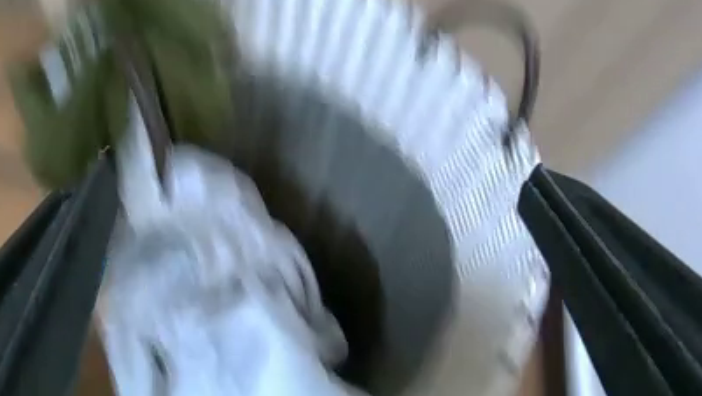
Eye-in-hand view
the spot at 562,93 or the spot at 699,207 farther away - the spot at 562,93
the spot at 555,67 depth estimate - 96 cm
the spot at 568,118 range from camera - 101 cm
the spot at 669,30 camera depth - 85 cm
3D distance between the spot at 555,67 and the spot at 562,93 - 5 cm
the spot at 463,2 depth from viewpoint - 93 cm
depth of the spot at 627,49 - 89 cm
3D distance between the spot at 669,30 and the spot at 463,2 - 29 cm
